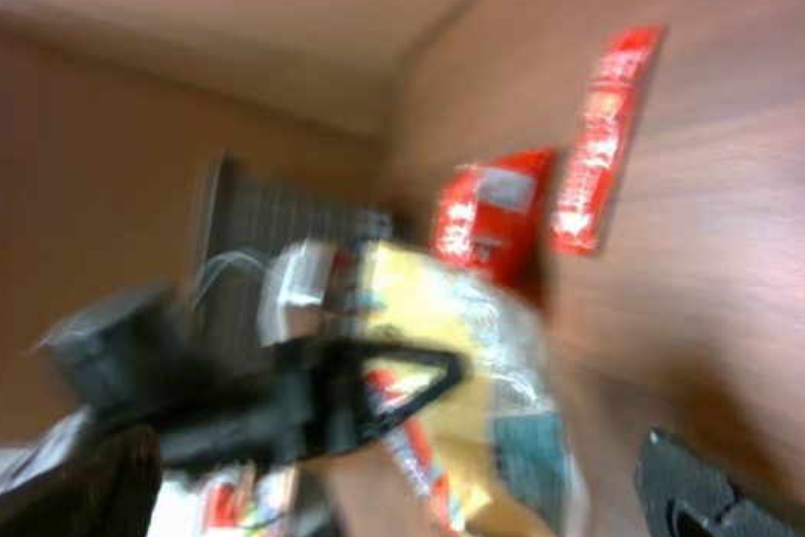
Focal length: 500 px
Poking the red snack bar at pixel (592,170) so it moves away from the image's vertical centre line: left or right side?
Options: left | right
left
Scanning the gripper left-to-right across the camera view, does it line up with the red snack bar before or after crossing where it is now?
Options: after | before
after
